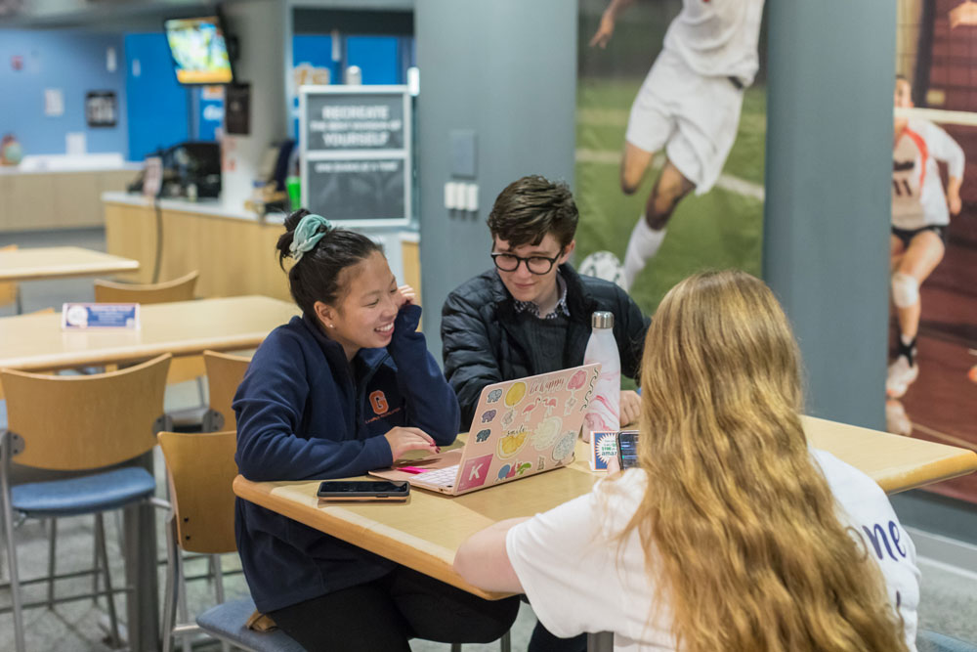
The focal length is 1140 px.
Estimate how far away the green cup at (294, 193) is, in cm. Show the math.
Endpoints: (292, 175), (296, 210)
Physical size ≈ 23.1 cm
Size in the image = √((296 - 292)² + (210 - 175)²) = 35 px
Distance from the camera = focal length · physical size / size in the image = 1140 · 23.1 / 35 = 752.4 cm
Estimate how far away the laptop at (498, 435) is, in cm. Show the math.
Endpoints: (370, 475), (586, 414)
Physical size ≈ 38.7 cm
Size in the image = √((586 - 370)² + (475 - 414)²) = 224 px
Distance from the camera = focal length · physical size / size in the image = 1140 · 38.7 / 224 = 197.0 cm
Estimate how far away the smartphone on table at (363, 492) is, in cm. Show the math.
Endpoints: (317, 490), (410, 490)
Physical size ≈ 15.9 cm
Size in the image = 410 - 317 = 93 px
Distance from the camera = focal length · physical size / size in the image = 1140 · 15.9 / 93 = 194.9 cm
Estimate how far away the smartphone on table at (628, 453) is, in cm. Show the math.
Endpoints: (627, 430), (627, 469)
Physical size ≈ 6.9 cm
Size in the image = 469 - 430 = 39 px
Distance from the camera = focal length · physical size / size in the image = 1140 · 6.9 / 39 = 201.7 cm
